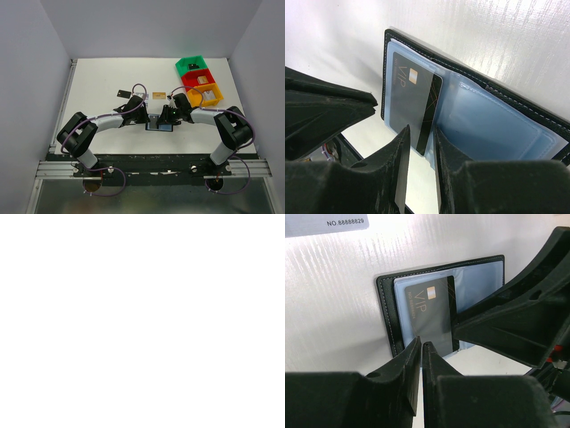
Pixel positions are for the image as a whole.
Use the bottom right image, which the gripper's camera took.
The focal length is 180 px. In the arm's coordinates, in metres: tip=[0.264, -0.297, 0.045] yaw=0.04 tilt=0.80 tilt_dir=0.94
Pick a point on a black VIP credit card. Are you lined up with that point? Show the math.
Black VIP credit card: at (430, 314)
Spot straight below the gripper: (417, 342)
Offset right in the image ~ 0.021 m
Offset up in the image ~ 0.019 m
Image right, in the arm's axes = (cos(yaw), sin(yaw)) = (cos(0.04), sin(0.04)) = (0.999, 0.040)
Image up, in the arm's axes = (-sin(yaw), cos(yaw)) = (-0.040, 0.999)
Move = offset right * image right + offset up * image up = 0.021 * (0.999, 0.040) + 0.019 * (-0.040, 0.999) = (0.020, 0.020) m
Goal = tip + move = (0.264, -0.297) + (0.020, 0.020) = (0.284, -0.277) m
Length of the move = sqrt(0.020**2 + 0.020**2) = 0.028 m
Lined up (within 0.02 m)? 0.028 >= 0.02, so no
